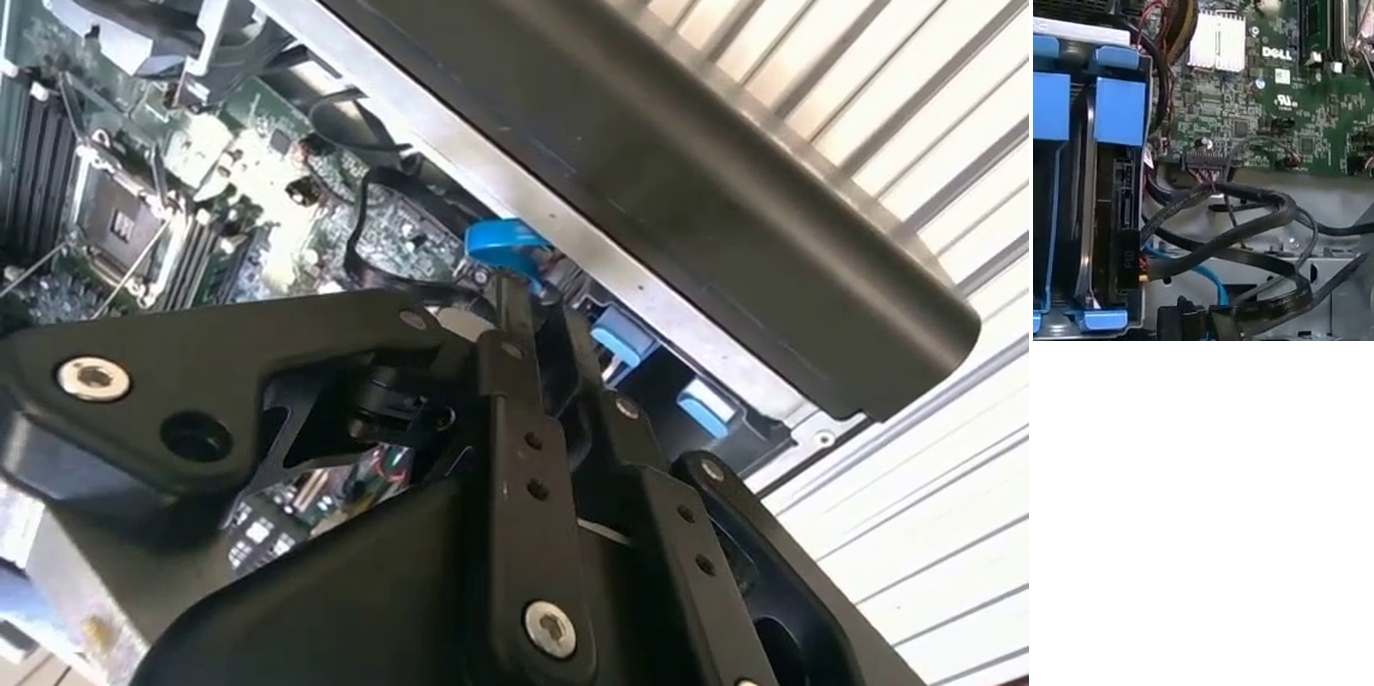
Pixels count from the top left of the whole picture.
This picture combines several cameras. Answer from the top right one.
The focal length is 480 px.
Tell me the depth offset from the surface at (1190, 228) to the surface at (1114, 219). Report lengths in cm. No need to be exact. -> -16
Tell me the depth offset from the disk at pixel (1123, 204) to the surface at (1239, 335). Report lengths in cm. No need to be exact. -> -5
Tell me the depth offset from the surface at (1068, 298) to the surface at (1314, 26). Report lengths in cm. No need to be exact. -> 18
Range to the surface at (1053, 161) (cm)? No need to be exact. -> 21
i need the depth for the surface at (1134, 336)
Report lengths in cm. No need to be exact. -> 19
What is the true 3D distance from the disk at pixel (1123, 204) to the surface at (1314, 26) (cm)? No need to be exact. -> 25
